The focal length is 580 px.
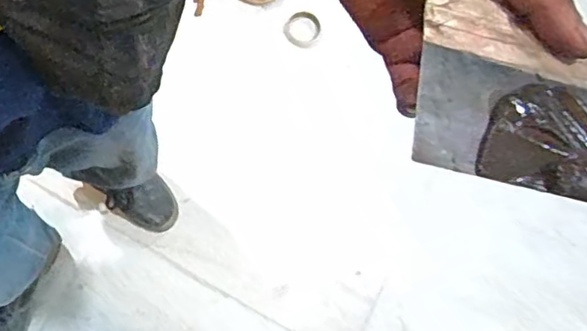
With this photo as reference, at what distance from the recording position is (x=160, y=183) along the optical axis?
1.240 metres

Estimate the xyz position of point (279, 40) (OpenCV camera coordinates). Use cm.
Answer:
(-3.7, -31.2, 143.2)

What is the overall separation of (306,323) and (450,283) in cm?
33.4

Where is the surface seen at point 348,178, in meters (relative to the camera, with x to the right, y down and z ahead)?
(0.122, 0.027, 1.353)

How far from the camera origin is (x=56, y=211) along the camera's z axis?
1241 mm

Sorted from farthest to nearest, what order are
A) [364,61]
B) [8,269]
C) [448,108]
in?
[364,61]
[8,269]
[448,108]

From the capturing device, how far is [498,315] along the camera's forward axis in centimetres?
138.1

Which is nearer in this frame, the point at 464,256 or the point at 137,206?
the point at 137,206

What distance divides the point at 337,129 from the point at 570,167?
114.3 cm

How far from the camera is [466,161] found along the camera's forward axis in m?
0.224

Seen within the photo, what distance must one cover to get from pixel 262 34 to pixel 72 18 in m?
1.198

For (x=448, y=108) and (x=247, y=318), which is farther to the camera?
(x=247, y=318)

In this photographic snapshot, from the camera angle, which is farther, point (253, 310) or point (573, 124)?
point (253, 310)

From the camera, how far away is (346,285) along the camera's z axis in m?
1.315

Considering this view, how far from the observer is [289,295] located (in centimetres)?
130.1

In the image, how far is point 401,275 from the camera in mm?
1324

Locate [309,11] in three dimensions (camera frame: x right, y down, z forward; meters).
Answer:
(0.036, -0.375, 1.397)

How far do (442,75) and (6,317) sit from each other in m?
1.137

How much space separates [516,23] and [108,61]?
8.21 inches

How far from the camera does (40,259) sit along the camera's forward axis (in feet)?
3.306

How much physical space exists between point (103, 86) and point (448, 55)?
19.3 centimetres

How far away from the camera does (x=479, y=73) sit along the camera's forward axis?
9.83 inches

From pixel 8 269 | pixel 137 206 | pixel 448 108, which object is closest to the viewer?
pixel 448 108
